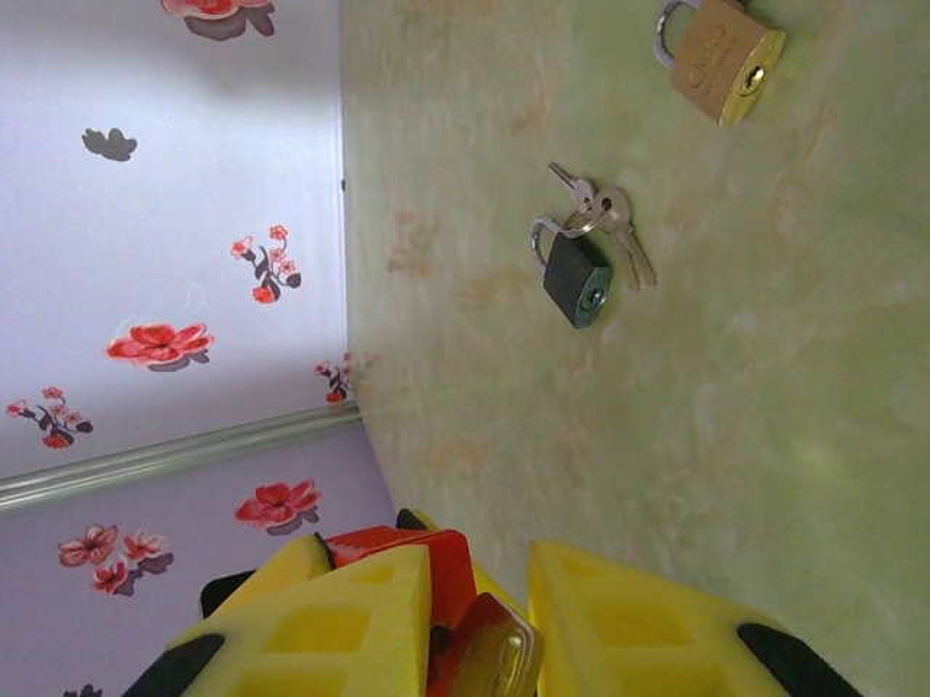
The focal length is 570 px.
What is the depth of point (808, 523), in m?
0.161
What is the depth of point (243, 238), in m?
0.642
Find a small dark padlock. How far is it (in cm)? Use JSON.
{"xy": [576, 272], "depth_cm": 22.4}
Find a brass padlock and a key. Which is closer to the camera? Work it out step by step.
Brass padlock: pixel (724, 58), depth ≈ 14.7 cm
Key: pixel (612, 199), depth ≈ 21.0 cm
Comparison: 14.7 < 21.0
Answer: brass padlock
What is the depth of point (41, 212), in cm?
53.9
